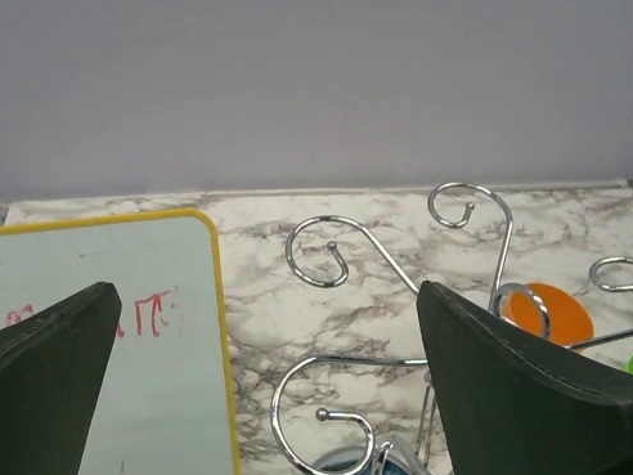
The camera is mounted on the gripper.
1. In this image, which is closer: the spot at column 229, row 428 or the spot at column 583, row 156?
The spot at column 229, row 428.
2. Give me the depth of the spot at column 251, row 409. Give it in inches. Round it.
22 inches.
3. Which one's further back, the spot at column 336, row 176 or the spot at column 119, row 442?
The spot at column 336, row 176.
